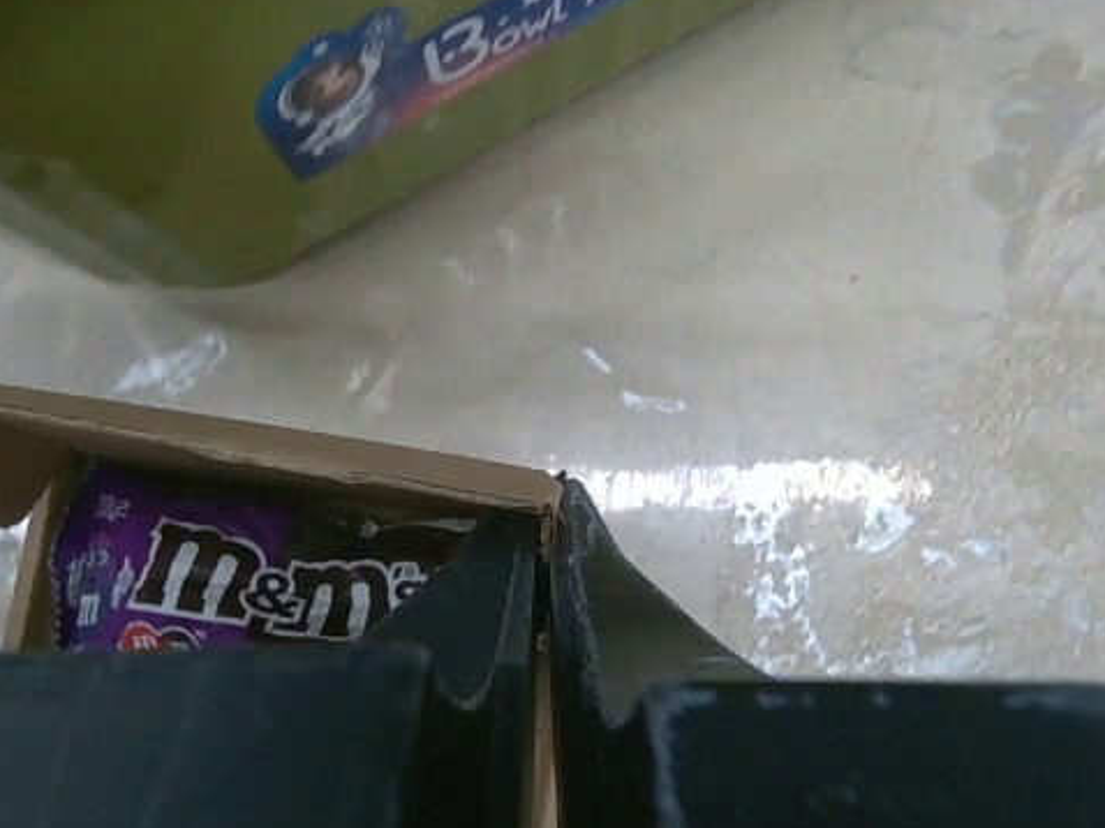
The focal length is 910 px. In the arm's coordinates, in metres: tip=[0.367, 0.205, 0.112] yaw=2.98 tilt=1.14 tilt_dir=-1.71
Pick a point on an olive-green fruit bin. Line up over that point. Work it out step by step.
Olive-green fruit bin: at (174, 47)
Spot straight below the gripper: (565, 551)
Offset right in the picture ≈ -0.053 m
Offset up in the picture ≈ 0.063 m
Picture right, in the arm's axes = (cos(yaw), sin(yaw)) = (cos(2.98), sin(2.98)) = (-0.987, 0.161)
Picture up, in the arm's axes = (-sin(yaw), cos(yaw)) = (-0.161, -0.987)
Move = offset right × picture right + offset up × picture up = -0.053 × (-0.987, 0.161) + 0.063 × (-0.161, -0.987) = (0.042, -0.071) m
New position = tip + move = (0.367, 0.205) + (0.042, -0.071) = (0.409, 0.134) m
Distance to move = √(0.042² + (-0.071)²) = 0.082 m
Lined up before moving (within 0.02 m)? 0.082 ≥ 0.02, so no
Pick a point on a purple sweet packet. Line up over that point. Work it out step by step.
Purple sweet packet: at (169, 563)
Spot straight below the gripper: (565, 551)
Offset right in the picture ≈ -0.081 m
Offset up in the picture ≈ -0.007 m
Picture right, in the arm's axes = (cos(yaw), sin(yaw)) = (cos(2.98), sin(2.98)) = (-0.987, 0.161)
Picture up, in the arm's axes = (-sin(yaw), cos(yaw)) = (-0.161, -0.987)
Move = offset right × picture right + offset up × picture up = -0.081 × (-0.987, 0.161) + (-0.007) × (-0.161, -0.987) = (0.081, -0.006) m
New position = tip + move = (0.367, 0.205) + (0.081, -0.006) = (0.448, 0.199) m
Distance to move = √(0.081² + (-0.006)²) = 0.081 m
Lined up before moving (within 0.02 m)? 0.081 ≥ 0.02, so no
